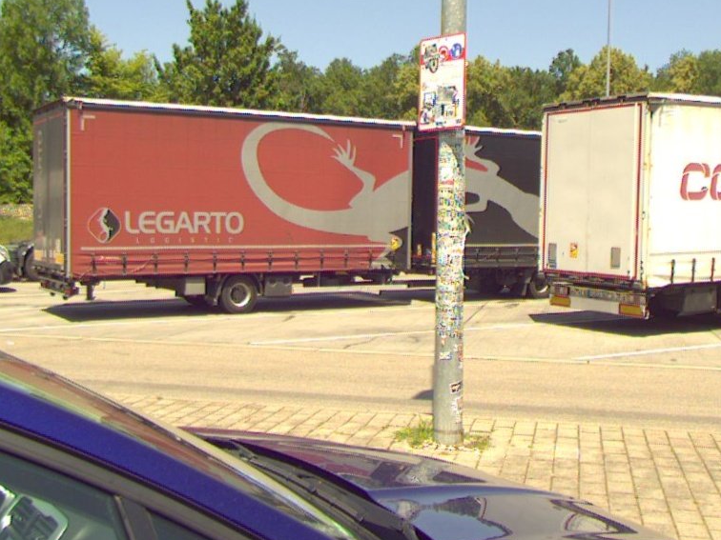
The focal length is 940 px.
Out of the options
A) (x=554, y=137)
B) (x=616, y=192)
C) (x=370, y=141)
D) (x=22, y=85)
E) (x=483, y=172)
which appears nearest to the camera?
(x=616, y=192)

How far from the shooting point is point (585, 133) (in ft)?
55.5

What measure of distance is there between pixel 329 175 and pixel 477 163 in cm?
414

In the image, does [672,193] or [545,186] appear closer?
[672,193]

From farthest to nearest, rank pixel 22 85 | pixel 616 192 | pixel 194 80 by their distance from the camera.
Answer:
pixel 194 80 → pixel 22 85 → pixel 616 192

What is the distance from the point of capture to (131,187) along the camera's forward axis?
58.1 feet

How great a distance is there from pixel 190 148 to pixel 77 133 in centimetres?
224

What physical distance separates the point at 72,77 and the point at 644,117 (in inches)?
1282

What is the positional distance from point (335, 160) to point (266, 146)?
166 cm

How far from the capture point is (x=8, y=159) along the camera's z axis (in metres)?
39.8

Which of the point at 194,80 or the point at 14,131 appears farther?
the point at 194,80

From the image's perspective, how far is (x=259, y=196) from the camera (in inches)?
755

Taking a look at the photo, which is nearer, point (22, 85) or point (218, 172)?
point (218, 172)

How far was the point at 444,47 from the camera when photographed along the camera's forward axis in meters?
6.45

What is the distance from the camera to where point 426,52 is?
6.55 metres

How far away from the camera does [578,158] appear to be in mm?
17104

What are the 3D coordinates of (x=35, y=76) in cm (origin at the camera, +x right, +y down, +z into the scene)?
(-1393, -796, 3969)

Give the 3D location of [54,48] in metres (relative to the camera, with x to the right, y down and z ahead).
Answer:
(-13.38, -9.32, 40.45)

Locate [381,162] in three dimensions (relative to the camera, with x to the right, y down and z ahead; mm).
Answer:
(422, -2277, 20733)

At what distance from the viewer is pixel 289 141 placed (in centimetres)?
1951

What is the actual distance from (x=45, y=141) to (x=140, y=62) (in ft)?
95.3

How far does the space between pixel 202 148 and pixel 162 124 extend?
36.6 inches

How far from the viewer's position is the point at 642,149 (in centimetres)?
1601
